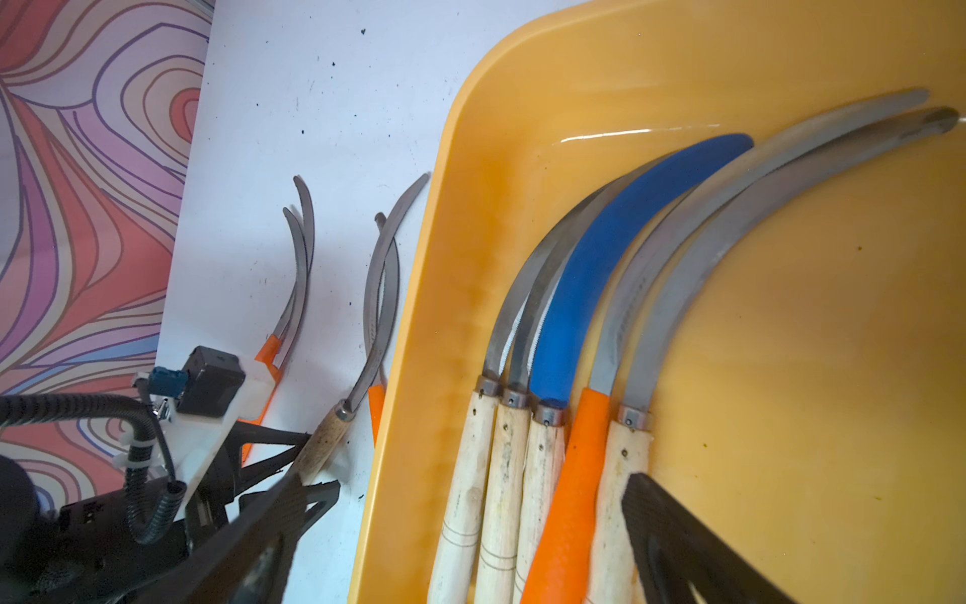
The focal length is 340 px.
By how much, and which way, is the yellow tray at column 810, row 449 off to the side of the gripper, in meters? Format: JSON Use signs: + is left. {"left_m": -0.148}
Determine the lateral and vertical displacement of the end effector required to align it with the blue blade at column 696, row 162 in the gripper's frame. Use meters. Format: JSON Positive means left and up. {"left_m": -0.116, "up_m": 0.070}
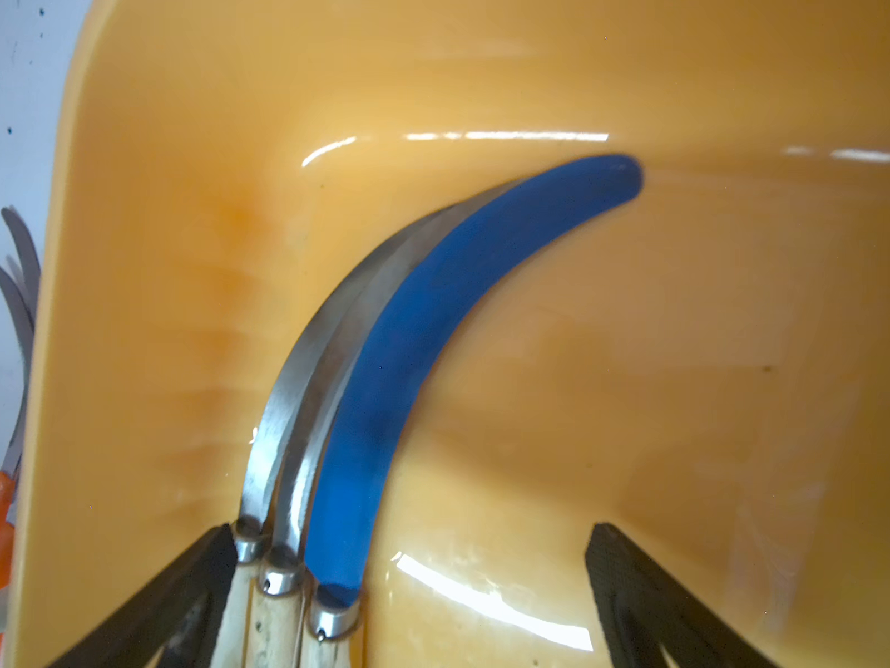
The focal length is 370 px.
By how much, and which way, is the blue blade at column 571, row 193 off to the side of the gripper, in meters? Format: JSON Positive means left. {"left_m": -0.044}
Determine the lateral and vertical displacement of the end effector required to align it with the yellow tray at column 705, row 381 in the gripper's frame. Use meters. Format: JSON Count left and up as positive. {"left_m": -0.077, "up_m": 0.032}
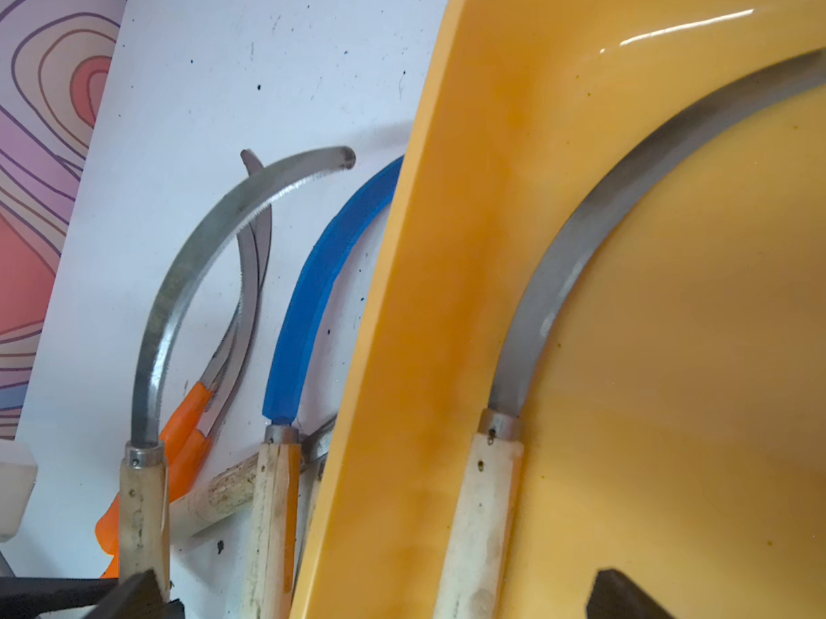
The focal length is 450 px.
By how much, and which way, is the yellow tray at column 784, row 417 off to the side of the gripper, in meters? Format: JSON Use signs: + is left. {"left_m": -0.123}
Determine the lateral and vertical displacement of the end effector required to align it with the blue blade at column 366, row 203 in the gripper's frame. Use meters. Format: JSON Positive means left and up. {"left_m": 0.010, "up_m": 0.040}
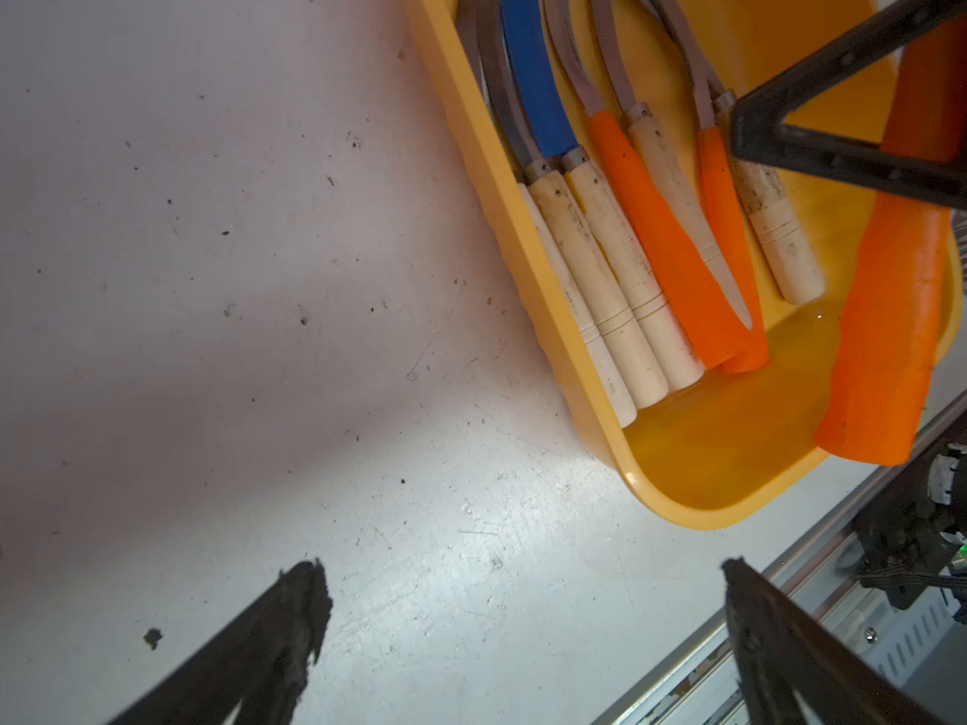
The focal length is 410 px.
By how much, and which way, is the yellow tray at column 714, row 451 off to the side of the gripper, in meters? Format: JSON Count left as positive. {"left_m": -0.103}
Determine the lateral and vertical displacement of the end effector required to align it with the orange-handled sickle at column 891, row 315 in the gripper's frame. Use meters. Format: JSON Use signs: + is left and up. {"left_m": -0.137, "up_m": 0.034}
